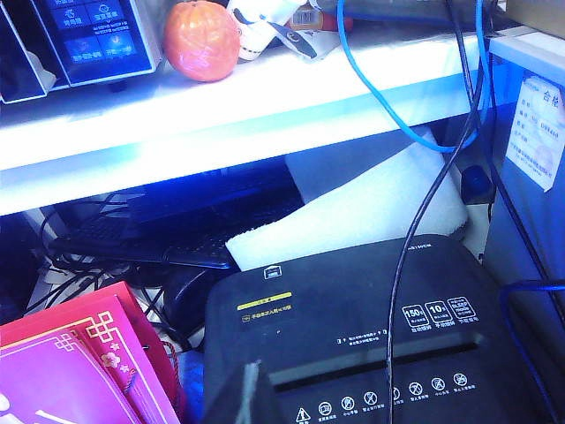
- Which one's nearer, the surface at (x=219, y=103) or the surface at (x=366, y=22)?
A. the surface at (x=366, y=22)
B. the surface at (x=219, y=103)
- B
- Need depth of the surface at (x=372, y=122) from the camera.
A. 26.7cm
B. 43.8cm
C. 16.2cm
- B
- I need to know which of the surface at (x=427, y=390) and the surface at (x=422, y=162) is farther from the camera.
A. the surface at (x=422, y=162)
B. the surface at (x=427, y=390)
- A
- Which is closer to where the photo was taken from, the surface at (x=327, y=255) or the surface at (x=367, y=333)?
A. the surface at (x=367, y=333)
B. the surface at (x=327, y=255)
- A
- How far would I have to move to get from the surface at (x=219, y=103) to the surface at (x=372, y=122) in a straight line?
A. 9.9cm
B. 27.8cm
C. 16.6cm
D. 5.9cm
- C
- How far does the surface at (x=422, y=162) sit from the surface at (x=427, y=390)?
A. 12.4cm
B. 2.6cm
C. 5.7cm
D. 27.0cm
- D
